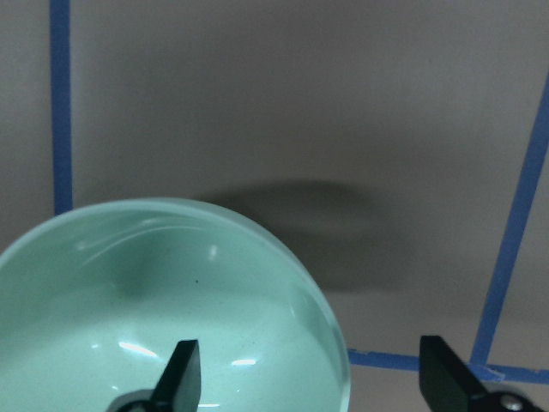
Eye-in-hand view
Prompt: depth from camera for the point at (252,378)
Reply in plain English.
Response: Around 21.1 centimeters.

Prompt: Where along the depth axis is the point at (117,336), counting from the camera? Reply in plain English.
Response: Approximately 21.0 centimeters.

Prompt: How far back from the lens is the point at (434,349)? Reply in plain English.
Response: Its depth is about 13.6 centimeters.

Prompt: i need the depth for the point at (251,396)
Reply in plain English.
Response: Looks like 20.8 centimeters.

